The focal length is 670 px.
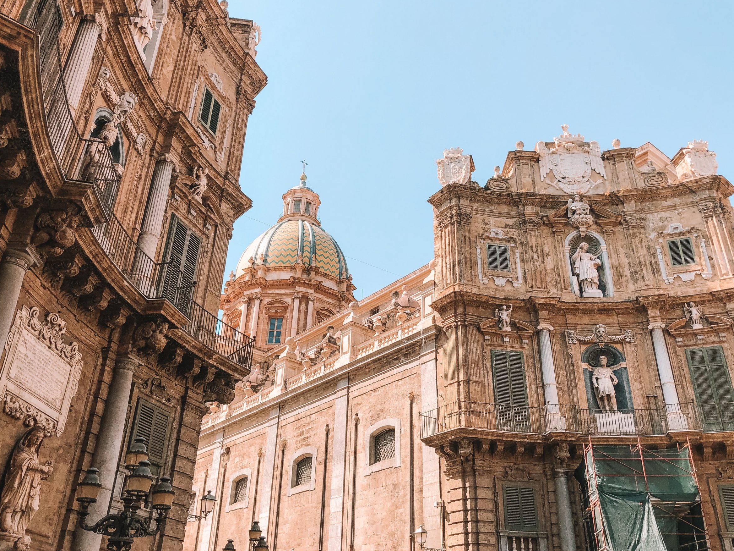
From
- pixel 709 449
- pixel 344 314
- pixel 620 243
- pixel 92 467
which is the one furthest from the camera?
pixel 344 314

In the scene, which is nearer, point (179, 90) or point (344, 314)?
point (179, 90)

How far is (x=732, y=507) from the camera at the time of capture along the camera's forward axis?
1885 cm

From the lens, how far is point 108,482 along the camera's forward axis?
11.5 metres

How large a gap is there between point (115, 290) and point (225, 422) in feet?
72.8

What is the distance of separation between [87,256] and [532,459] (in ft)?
47.5

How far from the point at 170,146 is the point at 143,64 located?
75.4 inches

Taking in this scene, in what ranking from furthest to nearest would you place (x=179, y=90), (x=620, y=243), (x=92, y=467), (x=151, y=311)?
(x=620, y=243) > (x=179, y=90) > (x=151, y=311) > (x=92, y=467)

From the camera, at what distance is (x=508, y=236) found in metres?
24.2

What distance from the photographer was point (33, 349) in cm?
1046

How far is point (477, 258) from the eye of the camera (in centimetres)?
2358

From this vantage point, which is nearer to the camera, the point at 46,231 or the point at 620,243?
the point at 46,231

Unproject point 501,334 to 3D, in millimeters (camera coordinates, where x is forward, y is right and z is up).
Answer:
(22173, 4444, -1951)

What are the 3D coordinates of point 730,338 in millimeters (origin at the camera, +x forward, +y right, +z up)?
(21151, 11502, -2008)

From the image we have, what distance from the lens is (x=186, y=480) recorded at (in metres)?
14.1

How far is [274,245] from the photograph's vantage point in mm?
54211

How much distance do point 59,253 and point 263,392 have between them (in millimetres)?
22255

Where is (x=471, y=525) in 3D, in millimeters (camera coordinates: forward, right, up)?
(18784, 2934, -6989)

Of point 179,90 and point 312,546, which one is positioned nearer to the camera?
point 179,90

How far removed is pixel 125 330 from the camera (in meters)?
12.8

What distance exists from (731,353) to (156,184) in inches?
700

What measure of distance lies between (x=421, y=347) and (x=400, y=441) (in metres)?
3.28

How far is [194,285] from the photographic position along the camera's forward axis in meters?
15.4
